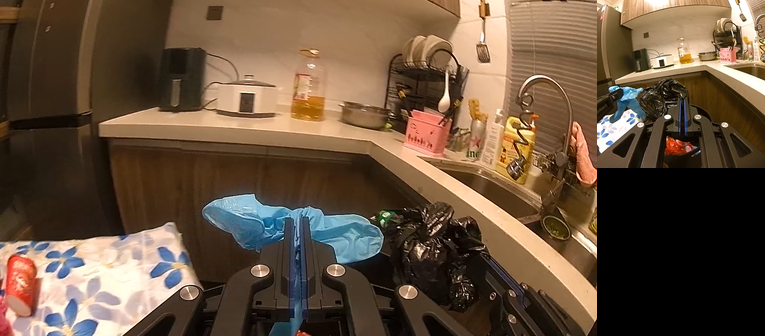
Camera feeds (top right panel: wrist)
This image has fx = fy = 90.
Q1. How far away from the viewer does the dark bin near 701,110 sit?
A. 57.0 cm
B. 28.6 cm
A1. B.

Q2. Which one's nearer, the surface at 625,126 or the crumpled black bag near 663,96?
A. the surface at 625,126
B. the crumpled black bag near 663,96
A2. B.

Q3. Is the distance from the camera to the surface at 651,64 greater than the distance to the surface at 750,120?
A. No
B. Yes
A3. B.

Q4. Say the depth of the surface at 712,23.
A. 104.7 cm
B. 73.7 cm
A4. A.

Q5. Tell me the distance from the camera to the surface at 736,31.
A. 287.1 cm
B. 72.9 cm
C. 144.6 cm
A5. B.

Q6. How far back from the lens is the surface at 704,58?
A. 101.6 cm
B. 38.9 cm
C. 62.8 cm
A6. A.

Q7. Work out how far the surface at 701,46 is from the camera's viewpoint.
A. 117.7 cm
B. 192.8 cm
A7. A.

